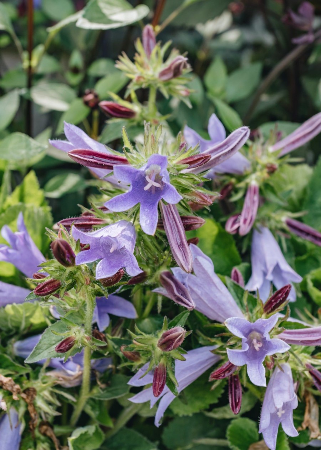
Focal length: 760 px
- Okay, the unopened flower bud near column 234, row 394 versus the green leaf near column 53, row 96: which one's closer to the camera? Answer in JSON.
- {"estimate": "unopened flower bud"}
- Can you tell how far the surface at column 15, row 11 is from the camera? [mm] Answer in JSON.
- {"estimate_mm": 755}
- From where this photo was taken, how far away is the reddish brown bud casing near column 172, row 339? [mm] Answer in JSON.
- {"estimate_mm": 396}
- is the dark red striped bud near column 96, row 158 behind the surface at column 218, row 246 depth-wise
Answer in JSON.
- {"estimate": false}
